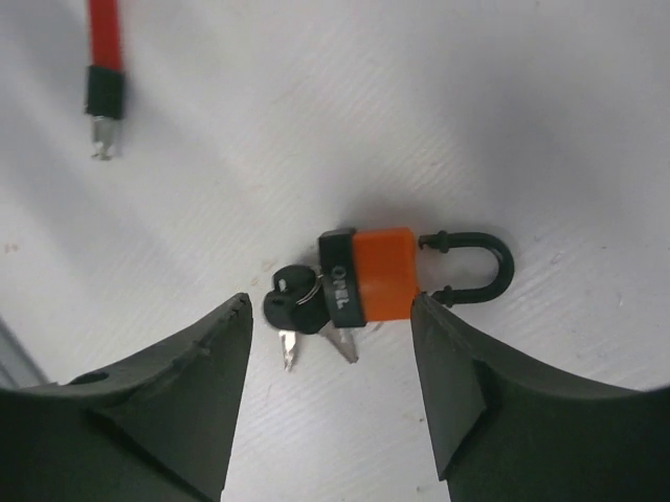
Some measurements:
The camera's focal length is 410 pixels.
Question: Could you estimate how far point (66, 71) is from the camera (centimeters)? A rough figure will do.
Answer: About 24 cm from the camera.

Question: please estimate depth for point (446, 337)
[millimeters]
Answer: Roughly 104 mm from the viewpoint.

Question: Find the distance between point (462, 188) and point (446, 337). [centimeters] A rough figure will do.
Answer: Looks like 10 cm.

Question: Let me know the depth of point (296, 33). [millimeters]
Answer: Somewhere near 191 mm.

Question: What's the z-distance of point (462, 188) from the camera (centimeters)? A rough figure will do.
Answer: It's roughly 18 cm from the lens.

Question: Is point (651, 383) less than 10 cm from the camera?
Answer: No.

